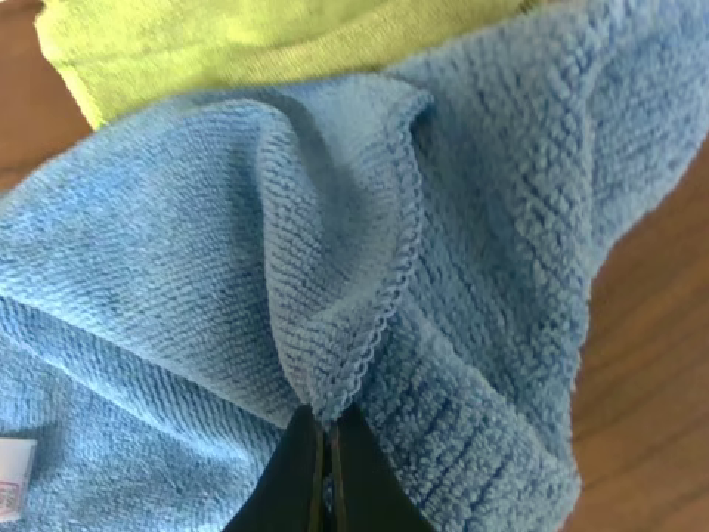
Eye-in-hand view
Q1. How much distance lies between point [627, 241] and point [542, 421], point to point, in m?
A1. about 0.071m

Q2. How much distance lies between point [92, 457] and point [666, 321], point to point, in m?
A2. about 0.178m

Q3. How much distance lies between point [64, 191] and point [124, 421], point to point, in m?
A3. about 0.071m

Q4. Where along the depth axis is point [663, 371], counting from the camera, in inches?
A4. about 5.7in

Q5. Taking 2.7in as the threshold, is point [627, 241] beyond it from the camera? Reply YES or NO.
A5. YES

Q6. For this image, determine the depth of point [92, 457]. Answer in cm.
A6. about 14.2cm

